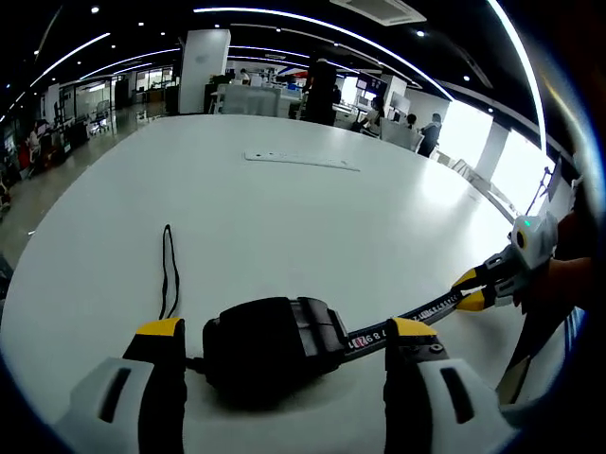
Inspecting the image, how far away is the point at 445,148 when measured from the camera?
4.027m

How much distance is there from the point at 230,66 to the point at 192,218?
22.783 ft

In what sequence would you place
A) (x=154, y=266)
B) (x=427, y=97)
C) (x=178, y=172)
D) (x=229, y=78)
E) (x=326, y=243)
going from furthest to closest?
1. (x=427, y=97)
2. (x=229, y=78)
3. (x=178, y=172)
4. (x=326, y=243)
5. (x=154, y=266)

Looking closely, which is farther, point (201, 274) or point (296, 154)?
point (296, 154)

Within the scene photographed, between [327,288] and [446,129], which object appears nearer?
[327,288]

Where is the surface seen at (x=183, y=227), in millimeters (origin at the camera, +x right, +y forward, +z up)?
(-140, 224, 3)

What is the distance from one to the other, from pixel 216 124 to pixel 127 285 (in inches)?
26.64

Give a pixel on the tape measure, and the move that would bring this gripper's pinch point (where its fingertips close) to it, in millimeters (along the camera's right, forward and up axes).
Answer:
(270, 353), offset (-14, -43, 6)

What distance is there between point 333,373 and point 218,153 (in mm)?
457

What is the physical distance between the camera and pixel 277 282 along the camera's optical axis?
19.6 cm

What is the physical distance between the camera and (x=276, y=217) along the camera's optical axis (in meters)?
0.276

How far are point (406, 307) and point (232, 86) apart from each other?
5.508 ft

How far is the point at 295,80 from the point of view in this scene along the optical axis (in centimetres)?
464.0

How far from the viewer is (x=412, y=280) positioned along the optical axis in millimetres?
233

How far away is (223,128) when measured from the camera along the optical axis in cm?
59.9

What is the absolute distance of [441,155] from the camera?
4.005 meters

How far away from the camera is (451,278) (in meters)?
0.249

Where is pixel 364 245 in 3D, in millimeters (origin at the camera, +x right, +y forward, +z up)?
(97, 268, -22)
